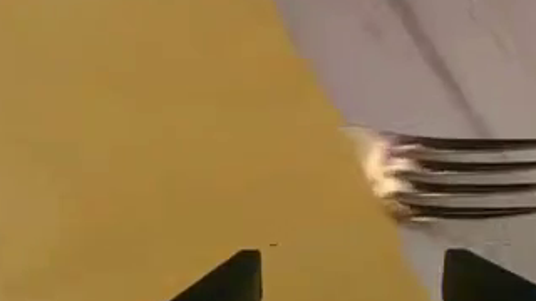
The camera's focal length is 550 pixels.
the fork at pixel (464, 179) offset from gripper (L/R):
right: 1.5 inches
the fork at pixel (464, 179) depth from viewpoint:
6.1 inches
